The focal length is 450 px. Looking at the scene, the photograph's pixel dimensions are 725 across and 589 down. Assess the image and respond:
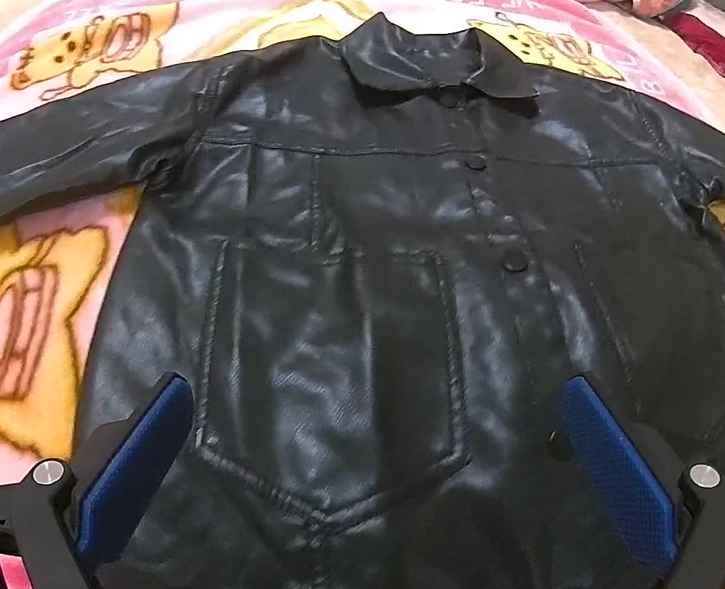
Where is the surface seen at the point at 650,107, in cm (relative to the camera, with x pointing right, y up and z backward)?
(31.0, 19.4, -38.5)

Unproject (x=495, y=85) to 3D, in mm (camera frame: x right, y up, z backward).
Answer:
(129, 201, -392)

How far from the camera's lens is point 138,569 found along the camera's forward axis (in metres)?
0.151

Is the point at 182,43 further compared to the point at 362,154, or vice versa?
the point at 182,43

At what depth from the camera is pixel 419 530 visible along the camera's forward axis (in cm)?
18.0

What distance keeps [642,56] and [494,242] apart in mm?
601

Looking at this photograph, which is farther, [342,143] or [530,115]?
[530,115]

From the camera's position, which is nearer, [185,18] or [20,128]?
[20,128]

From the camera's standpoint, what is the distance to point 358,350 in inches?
8.81

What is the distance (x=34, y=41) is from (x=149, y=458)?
62.7 centimetres

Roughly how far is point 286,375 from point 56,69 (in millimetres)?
469

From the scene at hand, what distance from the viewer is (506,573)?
6.74 inches

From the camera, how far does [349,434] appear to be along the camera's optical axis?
0.658ft

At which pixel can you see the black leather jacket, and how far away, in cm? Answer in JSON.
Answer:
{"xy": [377, 302], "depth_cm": 24.1}

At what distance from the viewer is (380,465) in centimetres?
19.4

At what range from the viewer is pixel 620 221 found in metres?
0.313

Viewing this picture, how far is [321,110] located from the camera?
0.356m

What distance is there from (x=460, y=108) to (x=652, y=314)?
9.73 inches
